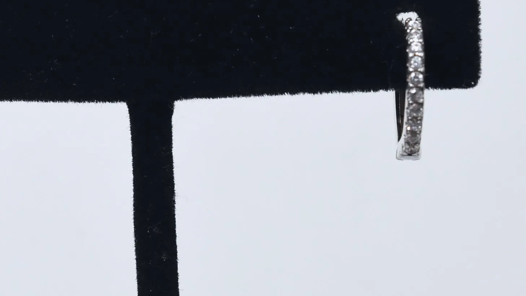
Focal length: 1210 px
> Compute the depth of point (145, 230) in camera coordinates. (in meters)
0.128 m
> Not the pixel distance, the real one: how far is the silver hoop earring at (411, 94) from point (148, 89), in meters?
0.026 m
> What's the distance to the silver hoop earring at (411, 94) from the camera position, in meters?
0.121 m
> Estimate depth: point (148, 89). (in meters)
0.123 m
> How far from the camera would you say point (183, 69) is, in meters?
0.122 m
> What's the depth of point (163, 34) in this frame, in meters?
0.122 m
